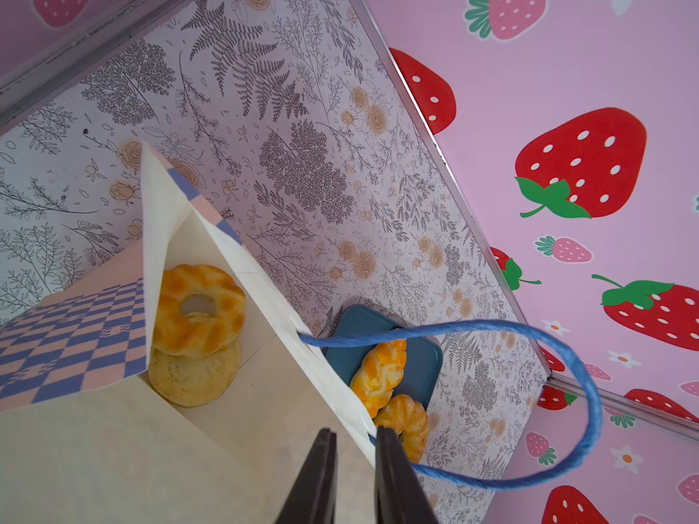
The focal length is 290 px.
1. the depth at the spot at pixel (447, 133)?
20.7 in or so.
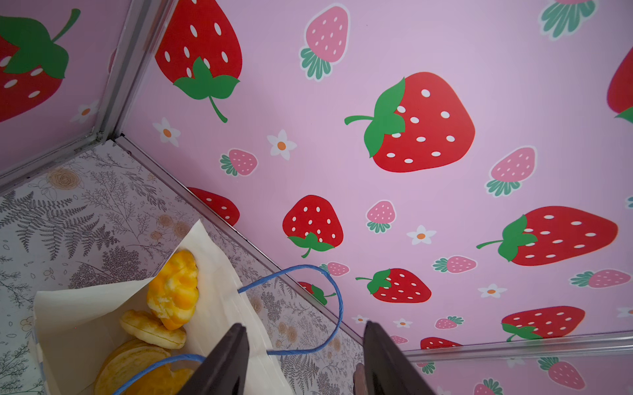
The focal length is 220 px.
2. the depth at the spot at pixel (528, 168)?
15.0 in or so.
